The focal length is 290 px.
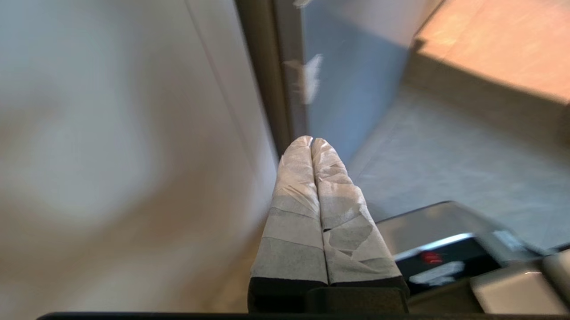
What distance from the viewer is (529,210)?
0.99 meters

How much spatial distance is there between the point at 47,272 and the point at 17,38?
301mm

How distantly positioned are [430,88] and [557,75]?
519 mm

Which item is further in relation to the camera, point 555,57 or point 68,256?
point 555,57

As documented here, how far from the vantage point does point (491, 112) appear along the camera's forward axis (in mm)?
1178

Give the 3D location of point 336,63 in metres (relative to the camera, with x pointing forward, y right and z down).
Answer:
(0.538, 0.101, -0.180)

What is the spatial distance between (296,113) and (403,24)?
0.42 meters

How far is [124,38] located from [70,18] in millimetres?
50

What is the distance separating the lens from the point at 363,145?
1153 mm

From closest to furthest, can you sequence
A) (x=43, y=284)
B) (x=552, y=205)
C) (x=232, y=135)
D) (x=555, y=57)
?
(x=43, y=284) → (x=232, y=135) → (x=552, y=205) → (x=555, y=57)

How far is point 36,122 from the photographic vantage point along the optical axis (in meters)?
0.28

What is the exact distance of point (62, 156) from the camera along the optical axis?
0.31 metres

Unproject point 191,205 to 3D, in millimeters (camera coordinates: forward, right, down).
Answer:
(567, -173, 85)

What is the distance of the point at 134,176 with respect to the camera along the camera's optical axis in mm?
410

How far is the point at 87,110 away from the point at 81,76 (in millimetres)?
38

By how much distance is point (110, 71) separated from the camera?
0.30 metres

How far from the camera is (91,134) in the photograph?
32.6cm

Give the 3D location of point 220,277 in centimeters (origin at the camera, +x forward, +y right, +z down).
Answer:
(92.5, -19.2, 36.6)

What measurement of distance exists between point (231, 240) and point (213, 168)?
347 millimetres

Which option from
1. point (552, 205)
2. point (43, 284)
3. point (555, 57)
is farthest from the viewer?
point (555, 57)

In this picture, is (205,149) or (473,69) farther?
(473,69)

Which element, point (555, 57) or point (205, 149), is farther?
point (555, 57)

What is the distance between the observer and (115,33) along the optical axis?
11.33 inches
